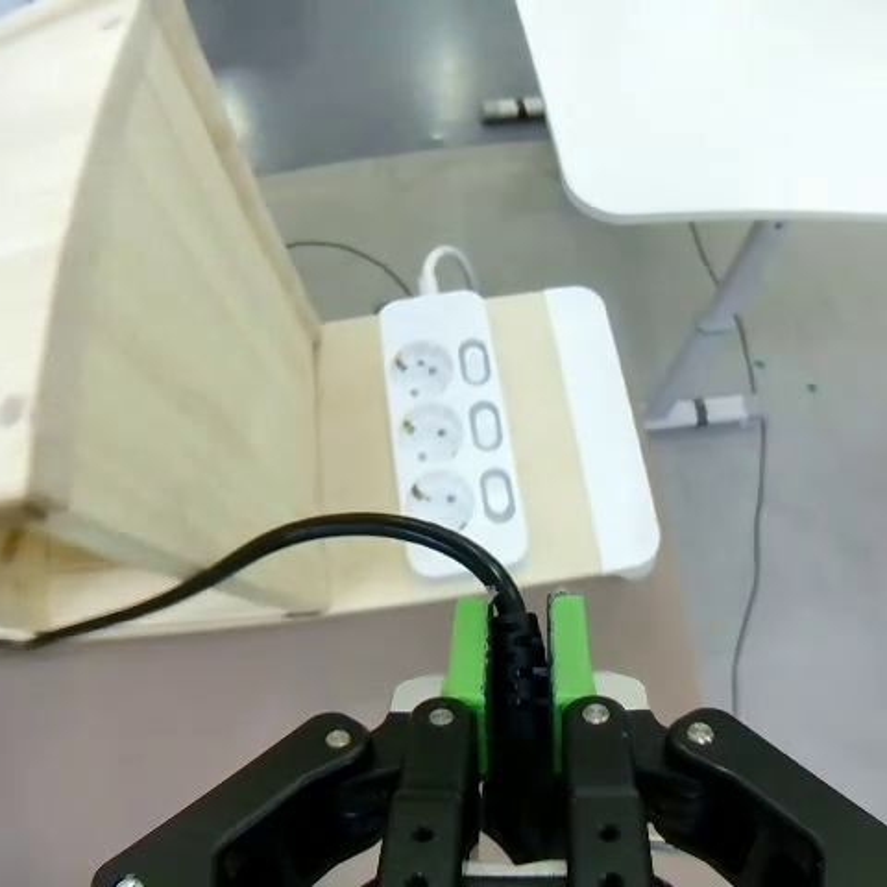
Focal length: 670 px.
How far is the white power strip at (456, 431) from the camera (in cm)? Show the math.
True size ≈ 6.7 cm
Opposite edges: (392, 443), (507, 423)
Size in the image = √((507 - 392)² + (443 - 423)²) = 117 px
Depth = focal length × true size / size in the image = 670 × 6.7 / 117 = 38.4 cm
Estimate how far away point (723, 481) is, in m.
1.411
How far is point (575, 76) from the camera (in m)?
0.611
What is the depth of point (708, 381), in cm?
148.0
